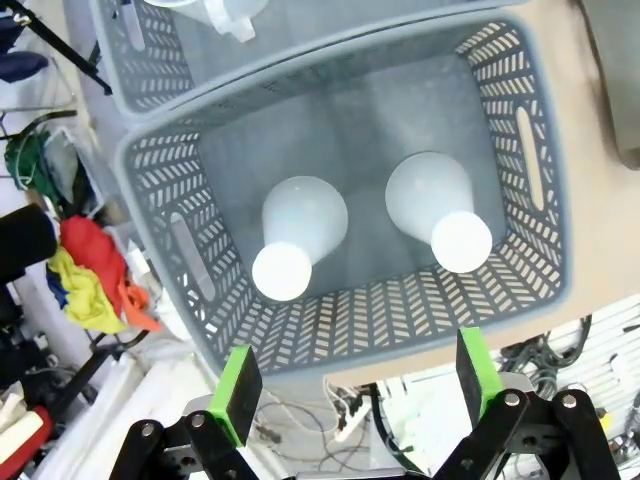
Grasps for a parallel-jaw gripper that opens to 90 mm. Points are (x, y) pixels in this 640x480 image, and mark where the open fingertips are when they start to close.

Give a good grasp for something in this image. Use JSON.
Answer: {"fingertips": [[244, 243], [332, 253]]}

